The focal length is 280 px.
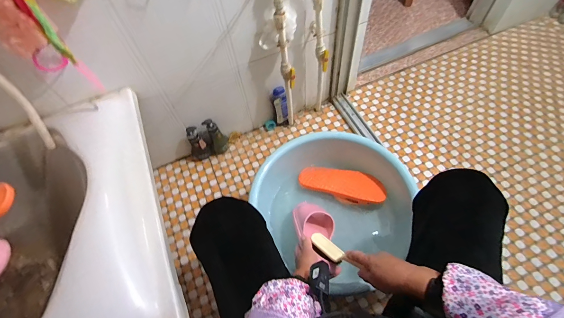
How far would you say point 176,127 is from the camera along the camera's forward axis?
106.6 centimetres

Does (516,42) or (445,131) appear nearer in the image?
(445,131)

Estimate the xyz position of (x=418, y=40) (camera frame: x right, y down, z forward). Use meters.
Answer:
(0.673, -0.584, 1.392)

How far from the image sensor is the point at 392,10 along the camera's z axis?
1.567 meters

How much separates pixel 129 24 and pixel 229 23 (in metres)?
0.263

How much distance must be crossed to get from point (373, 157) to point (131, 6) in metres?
0.745

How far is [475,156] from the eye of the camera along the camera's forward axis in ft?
3.381

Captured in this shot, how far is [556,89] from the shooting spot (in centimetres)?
109.7

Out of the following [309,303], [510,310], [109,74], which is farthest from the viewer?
[109,74]

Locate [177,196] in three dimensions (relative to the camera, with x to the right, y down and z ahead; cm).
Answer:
(-42.1, 15.0, 113.4)

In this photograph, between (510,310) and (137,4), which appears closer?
(510,310)

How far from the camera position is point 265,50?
3.014ft

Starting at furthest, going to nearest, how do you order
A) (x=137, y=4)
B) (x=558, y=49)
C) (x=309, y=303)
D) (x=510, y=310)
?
(x=558, y=49) → (x=137, y=4) → (x=309, y=303) → (x=510, y=310)

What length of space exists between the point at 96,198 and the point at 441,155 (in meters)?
1.102

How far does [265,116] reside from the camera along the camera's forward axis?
123.0cm

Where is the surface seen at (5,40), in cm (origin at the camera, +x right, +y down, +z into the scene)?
(-55.2, -23.7, 56.2)

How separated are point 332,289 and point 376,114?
0.818m

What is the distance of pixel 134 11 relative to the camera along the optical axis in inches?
27.84

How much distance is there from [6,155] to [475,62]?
5.788 feet

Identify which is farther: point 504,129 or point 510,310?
point 504,129

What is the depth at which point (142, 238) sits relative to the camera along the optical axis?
568 millimetres

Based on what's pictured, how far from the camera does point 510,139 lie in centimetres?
104.0

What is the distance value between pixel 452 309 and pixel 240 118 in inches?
37.34
